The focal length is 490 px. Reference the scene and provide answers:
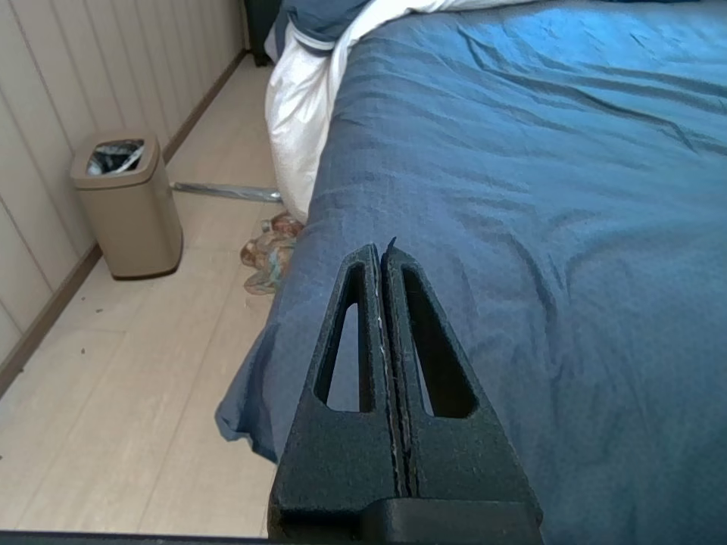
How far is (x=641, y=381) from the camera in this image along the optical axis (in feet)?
1.107

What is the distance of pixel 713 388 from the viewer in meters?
0.333

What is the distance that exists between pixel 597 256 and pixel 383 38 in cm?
48.0

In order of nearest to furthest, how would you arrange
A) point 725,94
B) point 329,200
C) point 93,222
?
1. point 329,200
2. point 725,94
3. point 93,222

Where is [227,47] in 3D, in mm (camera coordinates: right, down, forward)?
(-485, -797, 1714)

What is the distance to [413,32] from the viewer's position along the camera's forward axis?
2.355 ft

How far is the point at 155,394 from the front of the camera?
0.821 meters

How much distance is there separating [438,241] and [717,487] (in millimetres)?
242

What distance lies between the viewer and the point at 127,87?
1.136 m

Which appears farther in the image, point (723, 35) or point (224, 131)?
point (224, 131)

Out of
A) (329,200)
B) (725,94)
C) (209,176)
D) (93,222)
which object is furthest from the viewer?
(209,176)

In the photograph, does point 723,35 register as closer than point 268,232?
Yes

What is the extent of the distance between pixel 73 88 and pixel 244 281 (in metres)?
0.519

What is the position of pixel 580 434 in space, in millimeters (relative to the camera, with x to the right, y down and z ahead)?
(143, 108, 331)

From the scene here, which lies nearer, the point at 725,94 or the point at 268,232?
the point at 725,94

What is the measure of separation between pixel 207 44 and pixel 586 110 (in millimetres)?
1371

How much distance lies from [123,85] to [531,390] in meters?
1.161

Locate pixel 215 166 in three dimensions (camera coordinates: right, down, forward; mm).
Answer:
(-415, -292, 1345)

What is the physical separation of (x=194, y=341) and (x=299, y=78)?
0.514 meters

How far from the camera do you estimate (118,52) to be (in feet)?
3.568

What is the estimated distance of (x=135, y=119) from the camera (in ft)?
3.873

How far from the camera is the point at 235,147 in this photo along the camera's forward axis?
141.9 centimetres

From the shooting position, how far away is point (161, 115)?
4.278 ft
